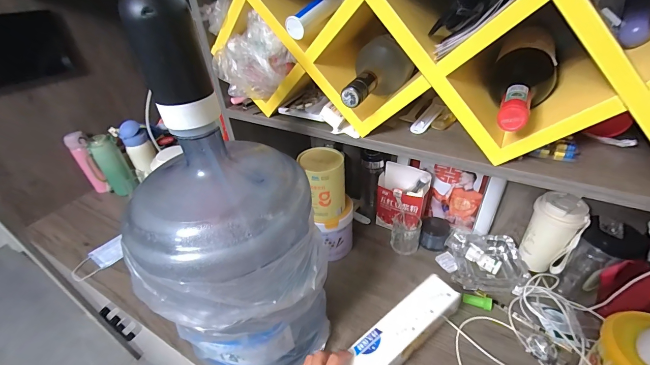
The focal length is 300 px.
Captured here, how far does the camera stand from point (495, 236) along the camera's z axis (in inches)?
28.91

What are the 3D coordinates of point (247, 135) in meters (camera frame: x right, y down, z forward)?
(-0.179, -0.109, 0.687)

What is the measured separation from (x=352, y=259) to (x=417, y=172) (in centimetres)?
26.6

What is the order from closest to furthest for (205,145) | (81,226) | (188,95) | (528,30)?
(188,95) → (205,145) → (528,30) → (81,226)

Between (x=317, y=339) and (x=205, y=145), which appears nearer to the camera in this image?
(x=205, y=145)

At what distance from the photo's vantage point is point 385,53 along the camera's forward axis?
449 millimetres

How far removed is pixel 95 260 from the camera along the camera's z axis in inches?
31.56

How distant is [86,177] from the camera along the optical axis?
1015 mm

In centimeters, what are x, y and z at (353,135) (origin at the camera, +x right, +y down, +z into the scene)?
(4.5, -7.3, 46.2)

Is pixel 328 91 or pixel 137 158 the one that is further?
pixel 137 158

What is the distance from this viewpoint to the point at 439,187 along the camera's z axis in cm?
75.1

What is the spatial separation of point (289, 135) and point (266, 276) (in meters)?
0.499

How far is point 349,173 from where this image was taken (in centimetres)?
90.8

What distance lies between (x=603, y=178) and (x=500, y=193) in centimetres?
32.1

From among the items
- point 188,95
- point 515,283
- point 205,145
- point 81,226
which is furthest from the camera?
point 81,226

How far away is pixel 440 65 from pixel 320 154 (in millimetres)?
335

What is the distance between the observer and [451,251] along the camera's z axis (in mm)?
747

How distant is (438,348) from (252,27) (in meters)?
0.654

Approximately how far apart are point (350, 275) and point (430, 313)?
22.6 centimetres

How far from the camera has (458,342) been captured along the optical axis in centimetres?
57.1

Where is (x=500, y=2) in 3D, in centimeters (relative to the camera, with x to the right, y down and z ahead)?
(17.8, -18.2, 30.1)

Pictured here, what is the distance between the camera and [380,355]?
475 millimetres

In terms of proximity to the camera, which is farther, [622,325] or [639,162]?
[622,325]
